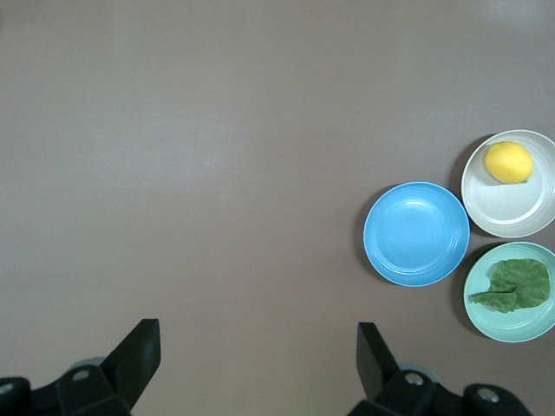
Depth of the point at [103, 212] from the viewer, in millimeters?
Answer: 651 mm.
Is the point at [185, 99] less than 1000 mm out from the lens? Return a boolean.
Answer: True
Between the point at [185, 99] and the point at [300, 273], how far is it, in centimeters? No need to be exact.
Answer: 40 cm.
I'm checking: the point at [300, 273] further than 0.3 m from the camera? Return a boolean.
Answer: True
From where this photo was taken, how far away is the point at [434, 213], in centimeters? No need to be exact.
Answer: 63 cm.
